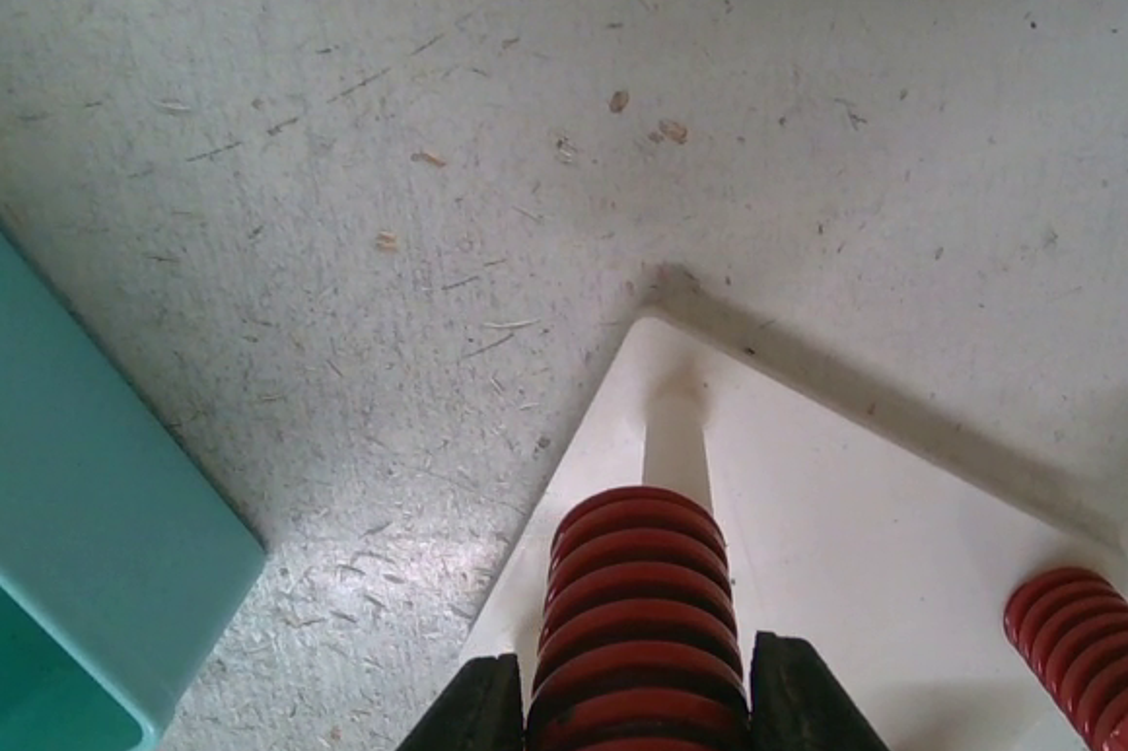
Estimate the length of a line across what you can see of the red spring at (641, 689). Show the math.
True size ≈ 2.6 cm
Opposite edges: (533, 689), (741, 689)
Apparent size = 741 − 533 = 208 px
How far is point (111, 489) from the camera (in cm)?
18.8
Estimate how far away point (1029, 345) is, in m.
0.20
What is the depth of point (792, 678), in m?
0.08
